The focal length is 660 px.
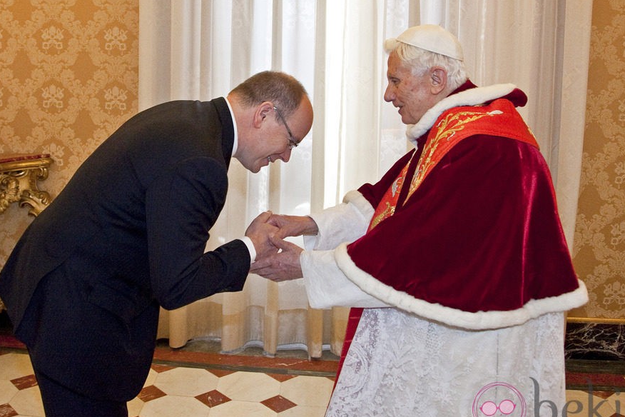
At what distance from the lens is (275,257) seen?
2084 millimetres

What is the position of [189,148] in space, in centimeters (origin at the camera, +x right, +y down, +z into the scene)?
(-30, -15, 160)

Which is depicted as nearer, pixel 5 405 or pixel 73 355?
pixel 73 355

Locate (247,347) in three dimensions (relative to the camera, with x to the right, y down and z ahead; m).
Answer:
(-0.40, 0.86, 4.08)

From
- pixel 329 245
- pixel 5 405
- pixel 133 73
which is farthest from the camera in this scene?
pixel 133 73

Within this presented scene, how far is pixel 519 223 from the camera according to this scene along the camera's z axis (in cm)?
180

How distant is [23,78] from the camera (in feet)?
13.6

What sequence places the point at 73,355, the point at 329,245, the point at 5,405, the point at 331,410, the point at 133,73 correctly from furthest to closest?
the point at 133,73 > the point at 5,405 > the point at 329,245 > the point at 331,410 > the point at 73,355

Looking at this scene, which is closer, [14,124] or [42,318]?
[42,318]

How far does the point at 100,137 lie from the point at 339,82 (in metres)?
1.53

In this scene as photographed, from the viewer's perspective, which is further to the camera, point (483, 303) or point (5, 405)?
point (5, 405)

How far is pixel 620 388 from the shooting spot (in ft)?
11.6

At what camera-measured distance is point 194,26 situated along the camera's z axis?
3.83 metres

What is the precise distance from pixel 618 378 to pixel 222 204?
296 centimetres

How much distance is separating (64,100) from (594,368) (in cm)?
357

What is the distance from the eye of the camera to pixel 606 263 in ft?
13.1

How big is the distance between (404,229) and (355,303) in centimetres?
26

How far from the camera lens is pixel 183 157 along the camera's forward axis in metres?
1.57

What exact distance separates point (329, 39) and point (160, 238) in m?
2.60

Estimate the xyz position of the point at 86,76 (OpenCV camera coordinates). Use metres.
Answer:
(-1.39, -0.81, 4.10)

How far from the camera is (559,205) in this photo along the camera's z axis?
372 cm

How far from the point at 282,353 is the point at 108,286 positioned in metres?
2.44

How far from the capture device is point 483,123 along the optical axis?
1.90 meters
